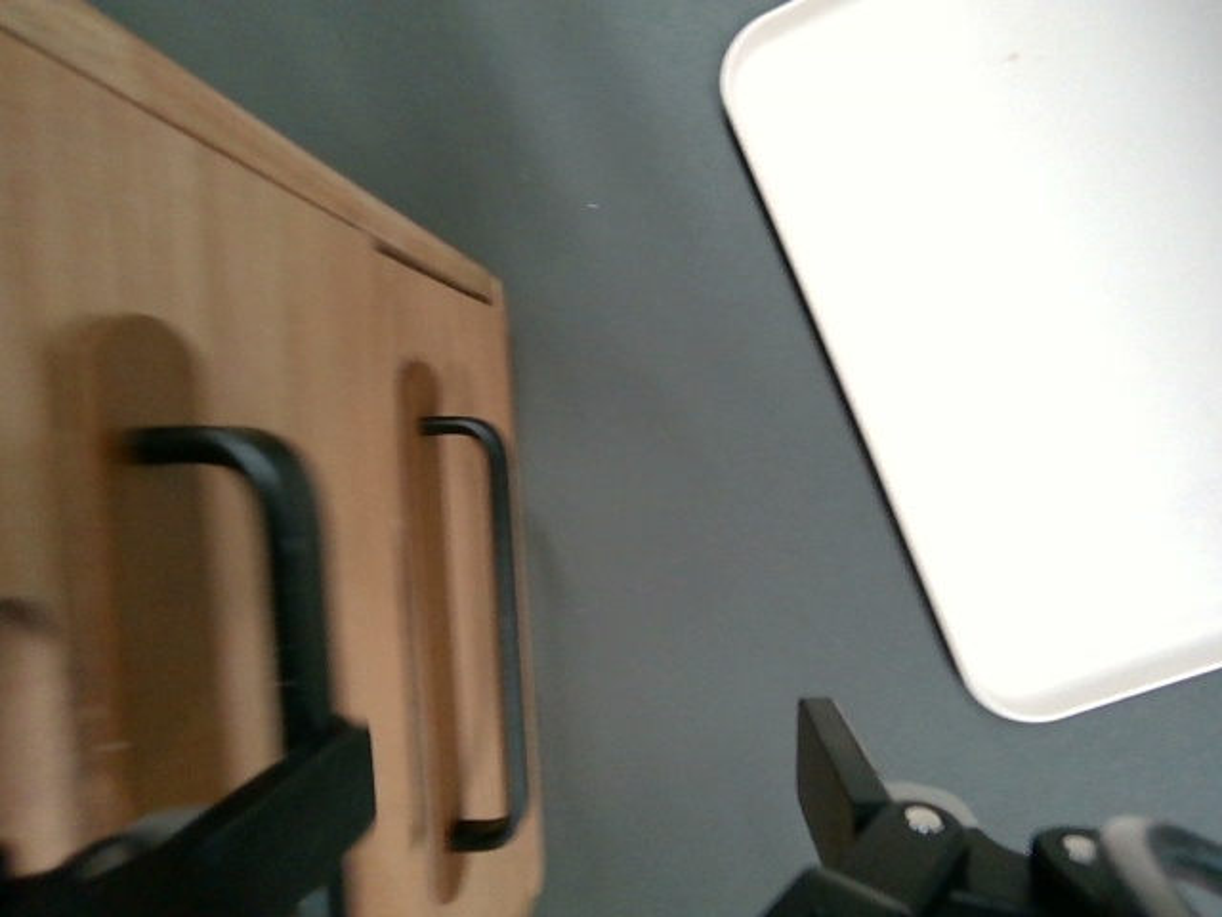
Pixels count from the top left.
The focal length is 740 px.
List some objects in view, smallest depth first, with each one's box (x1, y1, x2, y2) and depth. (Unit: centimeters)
1. wooden cabinet: [0, 0, 542, 917]; 15.0 cm
2. white tray: [722, 0, 1222, 720]; 36.7 cm

